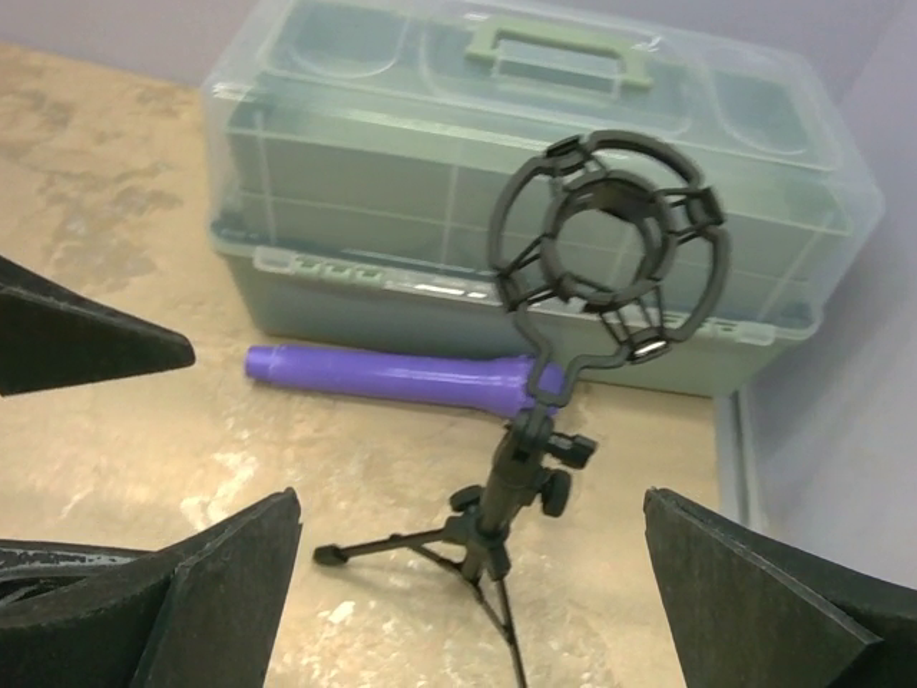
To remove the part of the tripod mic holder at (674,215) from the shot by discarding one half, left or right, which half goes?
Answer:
Right.
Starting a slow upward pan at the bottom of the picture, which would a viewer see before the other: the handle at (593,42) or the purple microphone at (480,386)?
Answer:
The purple microphone.
